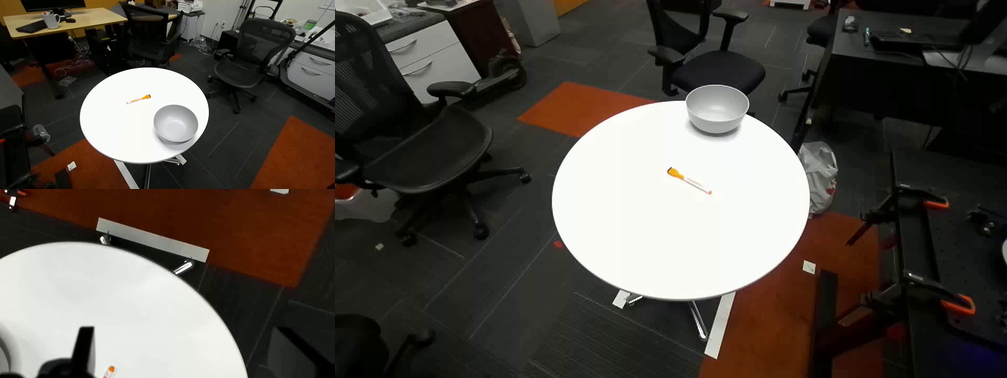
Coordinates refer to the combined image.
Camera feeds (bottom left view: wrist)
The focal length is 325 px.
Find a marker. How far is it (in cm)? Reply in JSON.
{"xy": [108, 375], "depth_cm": 59.2}
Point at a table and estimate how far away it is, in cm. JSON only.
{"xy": [167, 341], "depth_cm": 55.3}
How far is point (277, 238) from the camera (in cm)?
123.3
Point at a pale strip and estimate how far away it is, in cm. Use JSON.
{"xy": [154, 240], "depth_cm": 129.0}
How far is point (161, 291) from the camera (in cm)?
52.9
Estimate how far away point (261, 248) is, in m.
1.255
